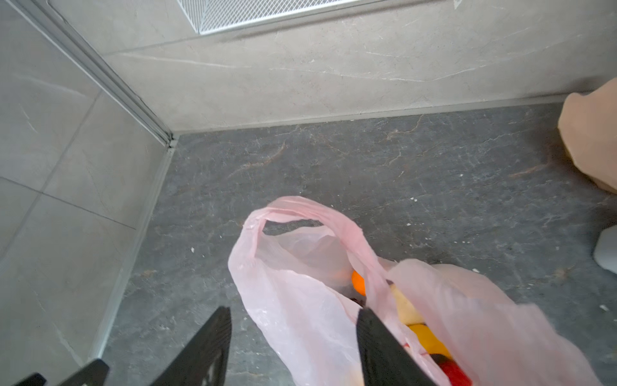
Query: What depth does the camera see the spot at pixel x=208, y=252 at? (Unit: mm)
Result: 489mm
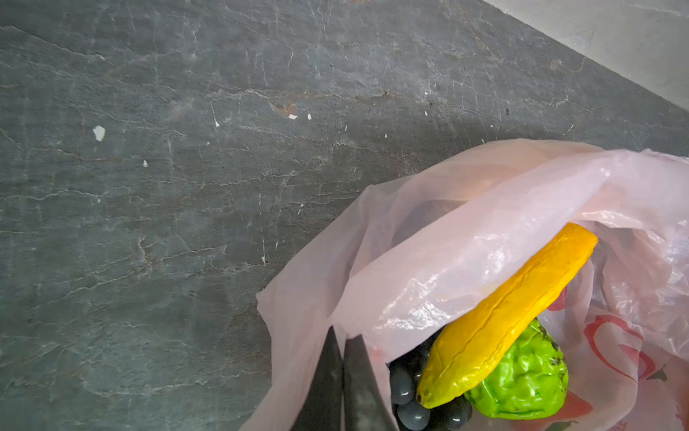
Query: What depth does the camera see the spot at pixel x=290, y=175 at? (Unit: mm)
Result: 191mm
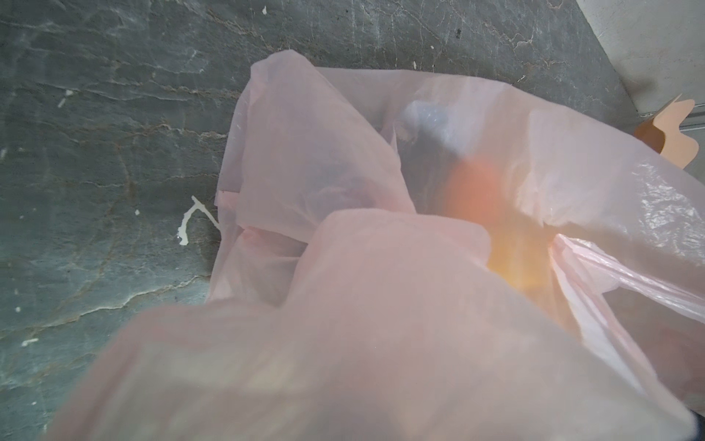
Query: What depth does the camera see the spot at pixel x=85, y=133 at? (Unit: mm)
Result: 114mm
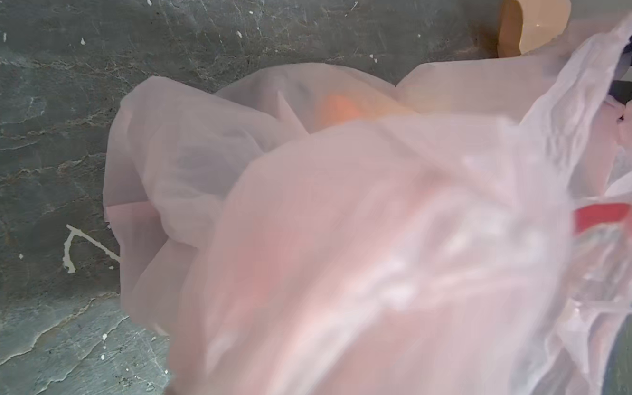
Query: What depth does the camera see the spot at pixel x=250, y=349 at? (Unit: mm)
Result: 90mm
